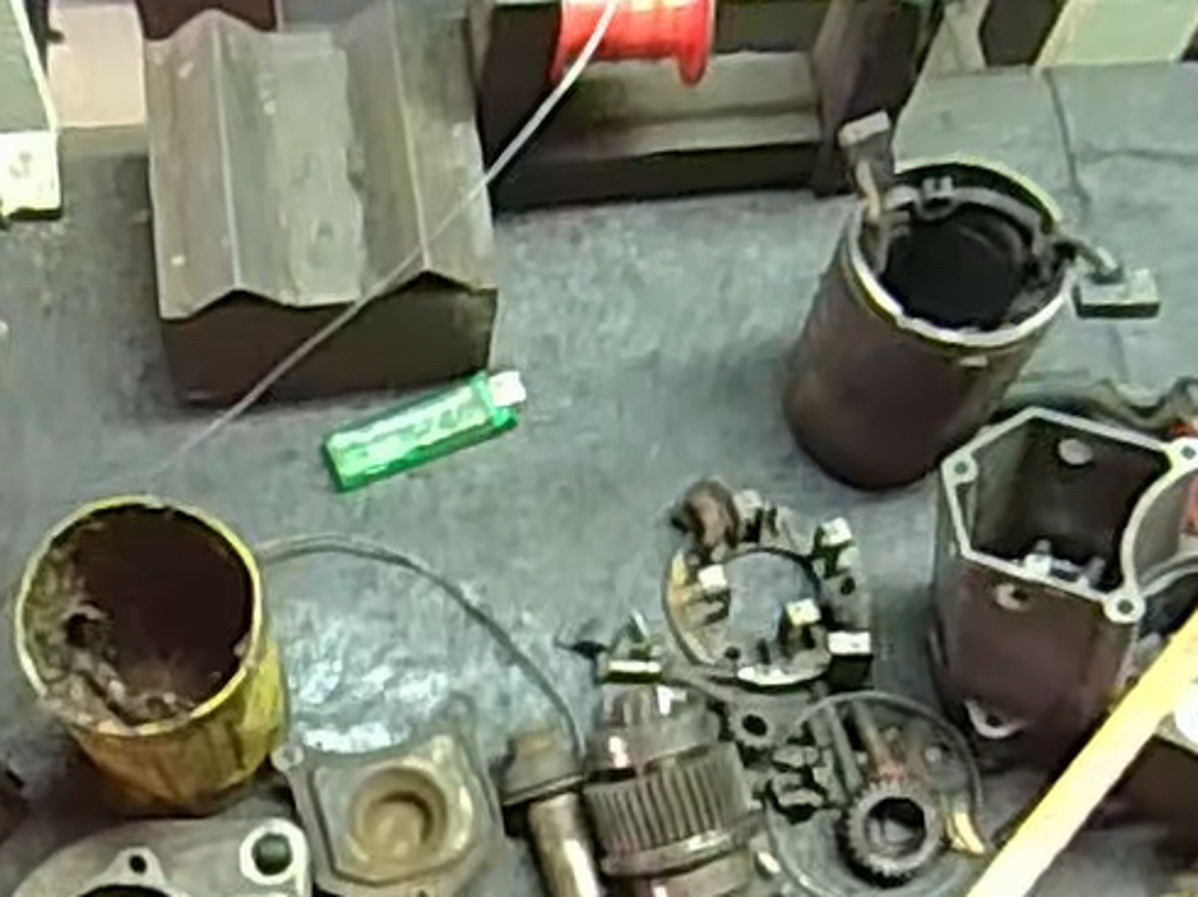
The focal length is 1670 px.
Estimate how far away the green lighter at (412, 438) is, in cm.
64.2
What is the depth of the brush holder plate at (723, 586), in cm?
60.0
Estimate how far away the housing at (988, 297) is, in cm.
59.2
